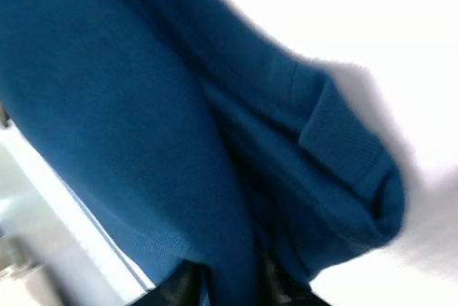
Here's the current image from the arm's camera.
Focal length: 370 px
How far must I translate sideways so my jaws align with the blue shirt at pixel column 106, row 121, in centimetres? Left 4.5 centimetres
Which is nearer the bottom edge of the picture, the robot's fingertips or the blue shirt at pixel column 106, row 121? The robot's fingertips
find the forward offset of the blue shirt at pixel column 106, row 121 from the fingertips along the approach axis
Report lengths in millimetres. ~29 millimetres
